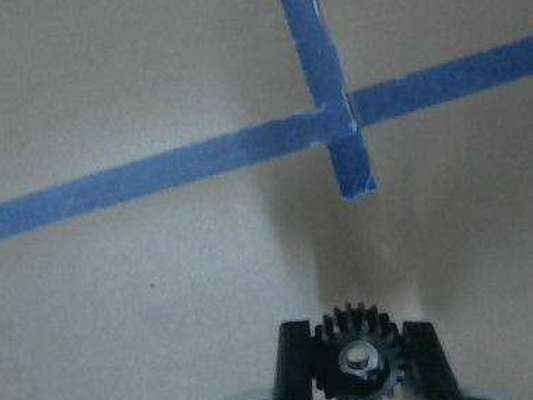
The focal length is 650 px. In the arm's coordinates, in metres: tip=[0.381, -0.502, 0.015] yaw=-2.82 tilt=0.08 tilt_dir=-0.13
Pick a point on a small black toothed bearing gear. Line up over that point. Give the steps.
Small black toothed bearing gear: at (358, 346)
Spot straight below the gripper: (357, 367)
Offset right in the image ~ 0.001 m
Offset up in the image ~ 0.008 m
Image right, in the arm's axes = (cos(yaw), sin(yaw)) = (cos(-2.82), sin(-2.82)) = (-0.949, -0.316)
Image up, in the arm's axes = (-sin(yaw), cos(yaw)) = (0.316, -0.949)
Move = offset right * image right + offset up * image up = 0.001 * (-0.949, -0.316) + 0.008 * (0.316, -0.949) = (0.002, -0.008) m
Target = tip + move = (0.381, -0.502) + (0.002, -0.008) = (0.383, -0.510) m
Distance to move = sqrt(0.002**2 + (-0.008)**2) = 0.008 m
Lined up before the move (within 0.02 m)? 0.008 < 0.02, so yes
